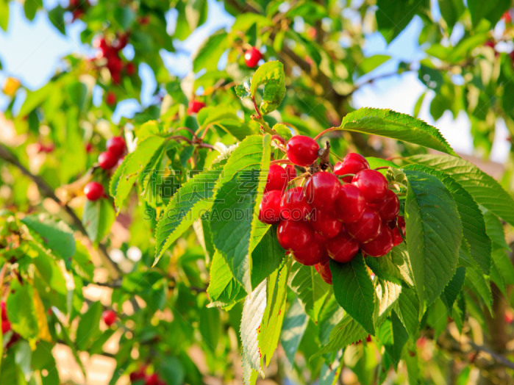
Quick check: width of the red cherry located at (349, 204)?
0.021 meters
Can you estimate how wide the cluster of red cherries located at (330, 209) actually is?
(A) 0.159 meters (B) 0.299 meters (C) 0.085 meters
C
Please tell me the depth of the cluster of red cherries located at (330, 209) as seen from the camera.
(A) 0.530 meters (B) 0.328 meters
B
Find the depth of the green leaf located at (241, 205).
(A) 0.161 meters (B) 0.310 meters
B
